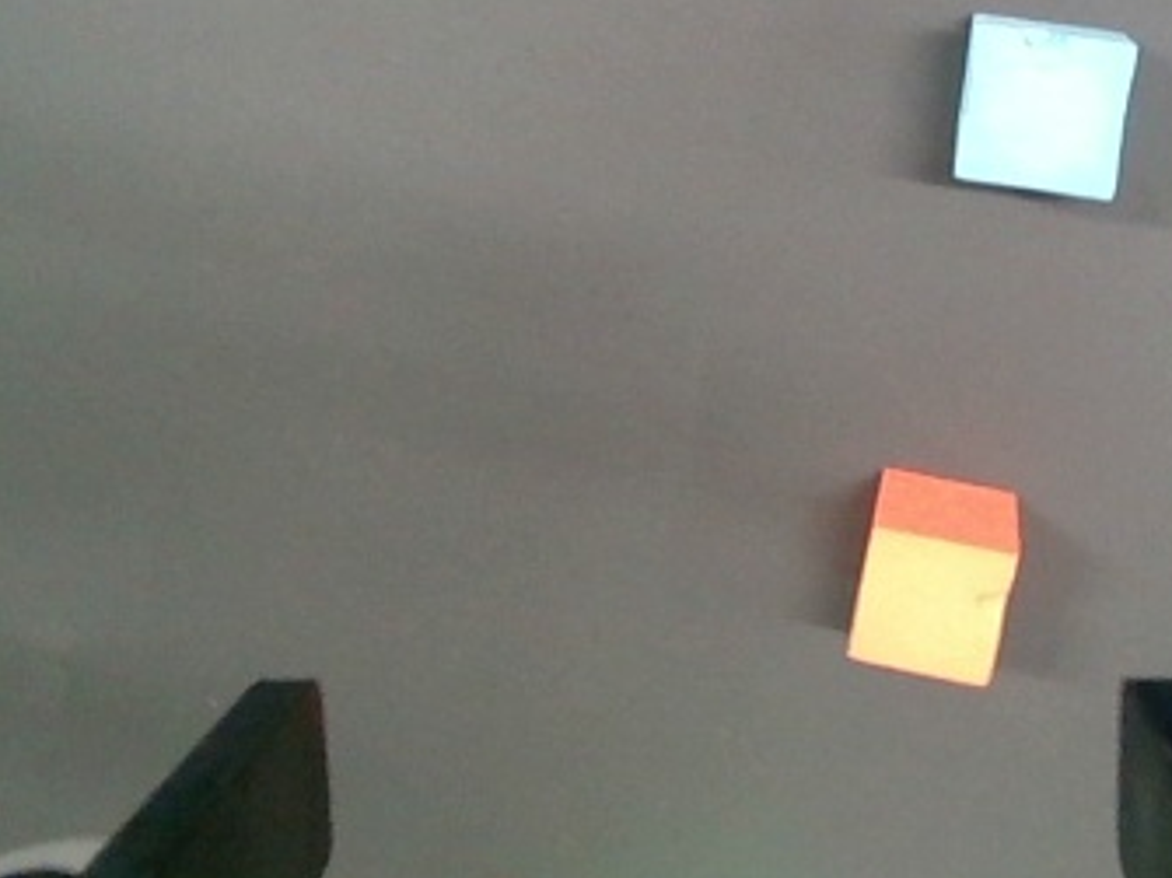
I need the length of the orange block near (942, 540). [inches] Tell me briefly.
Tip to tip, the orange block near (942, 540) measures about 3 inches.

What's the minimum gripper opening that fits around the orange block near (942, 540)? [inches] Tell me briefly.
The breadth of the orange block near (942, 540) is about 2 inches.

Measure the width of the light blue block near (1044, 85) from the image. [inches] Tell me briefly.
The true width of the light blue block near (1044, 85) is 2 inches.

